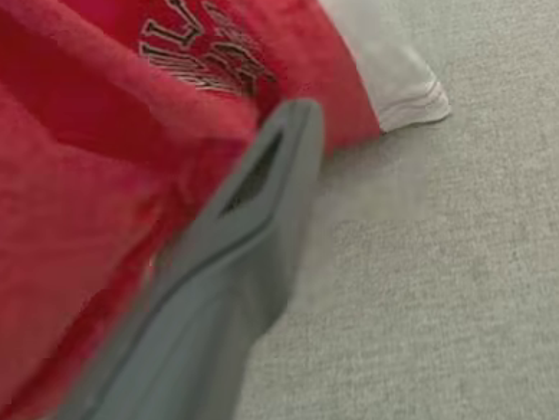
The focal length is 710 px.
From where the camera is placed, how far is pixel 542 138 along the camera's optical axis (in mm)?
246

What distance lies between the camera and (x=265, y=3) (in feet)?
0.726

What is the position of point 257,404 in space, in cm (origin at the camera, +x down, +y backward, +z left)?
(5.5, -22.3, 0.5)

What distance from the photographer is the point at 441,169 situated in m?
0.256

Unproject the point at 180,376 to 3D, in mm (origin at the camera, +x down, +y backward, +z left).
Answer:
(15, -73, 9)

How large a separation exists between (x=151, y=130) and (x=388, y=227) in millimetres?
86

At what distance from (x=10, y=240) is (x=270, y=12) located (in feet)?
0.312

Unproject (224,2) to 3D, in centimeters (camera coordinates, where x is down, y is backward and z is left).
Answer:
(-6.3, -21.8, 1.7)

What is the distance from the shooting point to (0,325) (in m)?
0.214

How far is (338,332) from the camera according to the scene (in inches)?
8.95

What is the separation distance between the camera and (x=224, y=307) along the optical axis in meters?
0.081

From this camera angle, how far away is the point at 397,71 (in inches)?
9.88

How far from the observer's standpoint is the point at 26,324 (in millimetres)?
219

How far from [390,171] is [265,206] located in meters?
0.181

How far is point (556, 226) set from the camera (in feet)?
0.718
